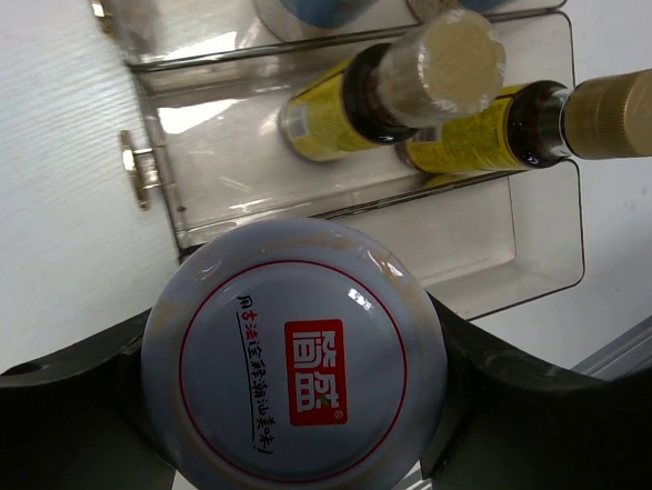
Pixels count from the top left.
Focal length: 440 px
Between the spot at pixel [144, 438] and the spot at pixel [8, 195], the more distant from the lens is the spot at pixel [8, 195].
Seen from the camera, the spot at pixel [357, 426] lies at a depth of 3.3 in.
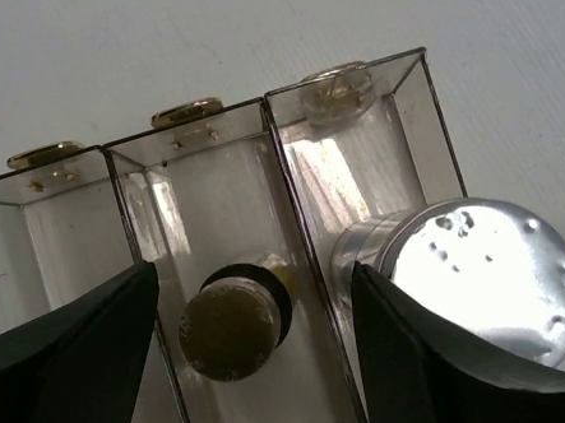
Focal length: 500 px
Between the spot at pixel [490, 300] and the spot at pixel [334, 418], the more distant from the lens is the spot at pixel [334, 418].
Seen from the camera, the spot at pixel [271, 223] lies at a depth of 11.7 in.
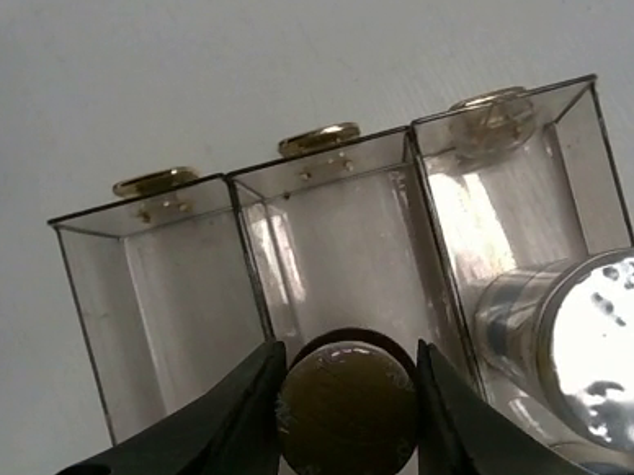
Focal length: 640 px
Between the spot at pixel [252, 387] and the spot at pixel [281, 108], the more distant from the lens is the spot at pixel [281, 108].
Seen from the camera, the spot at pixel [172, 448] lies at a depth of 3.4 in.
